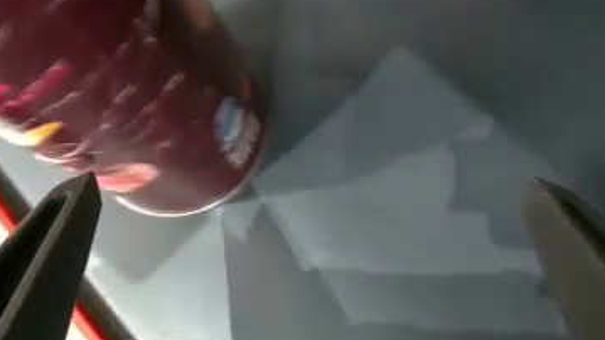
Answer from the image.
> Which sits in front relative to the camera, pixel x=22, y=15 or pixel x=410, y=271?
pixel x=22, y=15
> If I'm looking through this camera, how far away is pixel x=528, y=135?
19.6 centimetres
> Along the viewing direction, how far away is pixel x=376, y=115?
20.5 centimetres
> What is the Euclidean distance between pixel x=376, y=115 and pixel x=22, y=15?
14.5 centimetres
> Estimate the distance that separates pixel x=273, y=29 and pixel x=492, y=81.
8.4 centimetres
